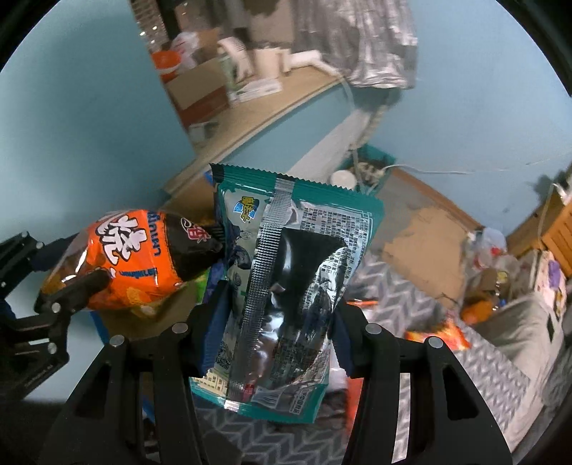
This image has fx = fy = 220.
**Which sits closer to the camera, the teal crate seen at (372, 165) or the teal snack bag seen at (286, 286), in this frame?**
That would be the teal snack bag.

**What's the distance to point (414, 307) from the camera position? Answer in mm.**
It's 292 millimetres away.

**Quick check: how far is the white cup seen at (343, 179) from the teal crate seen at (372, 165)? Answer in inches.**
About 15.0 inches, straight-line.

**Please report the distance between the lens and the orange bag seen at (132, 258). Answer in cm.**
Roughly 12.0 centimetres from the viewpoint.

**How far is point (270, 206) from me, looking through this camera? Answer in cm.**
10.8 centimetres, roughly.

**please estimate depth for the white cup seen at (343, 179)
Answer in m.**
Roughly 0.997 metres from the viewpoint.

